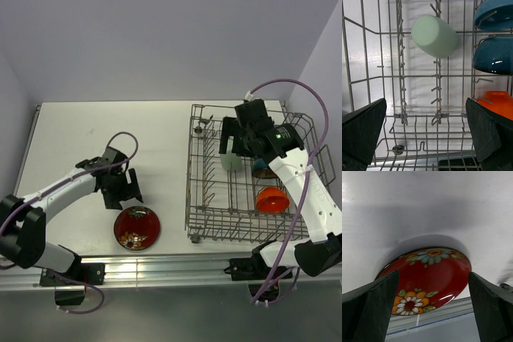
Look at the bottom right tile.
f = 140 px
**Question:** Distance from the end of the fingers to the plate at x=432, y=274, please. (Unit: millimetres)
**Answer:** The plate at x=432, y=274 is 75 mm away.

